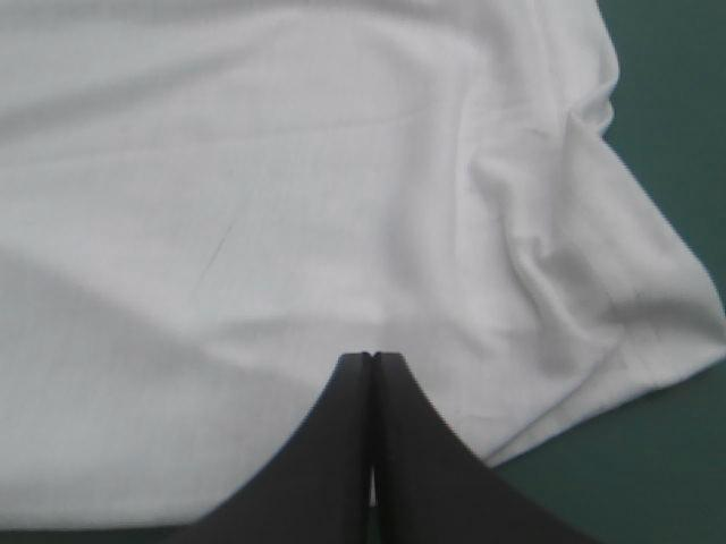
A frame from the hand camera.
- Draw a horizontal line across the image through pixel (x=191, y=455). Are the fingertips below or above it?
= above
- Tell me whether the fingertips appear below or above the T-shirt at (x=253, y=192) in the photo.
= below
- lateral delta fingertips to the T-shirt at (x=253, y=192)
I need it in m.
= left by 0.039
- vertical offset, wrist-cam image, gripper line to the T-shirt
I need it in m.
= up by 0.023
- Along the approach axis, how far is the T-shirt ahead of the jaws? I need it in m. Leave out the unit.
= 0.082
